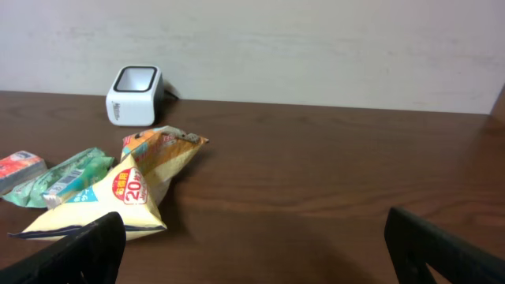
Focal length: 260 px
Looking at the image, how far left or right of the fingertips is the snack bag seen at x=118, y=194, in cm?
left by 11.9
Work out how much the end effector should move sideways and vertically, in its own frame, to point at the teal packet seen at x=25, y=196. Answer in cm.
left by 26.0, down by 10.8
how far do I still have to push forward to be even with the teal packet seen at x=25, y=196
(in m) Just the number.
0.165
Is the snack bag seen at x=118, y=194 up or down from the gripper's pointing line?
down
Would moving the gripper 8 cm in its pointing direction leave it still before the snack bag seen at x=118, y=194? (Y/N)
Y
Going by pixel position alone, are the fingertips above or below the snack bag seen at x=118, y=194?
below
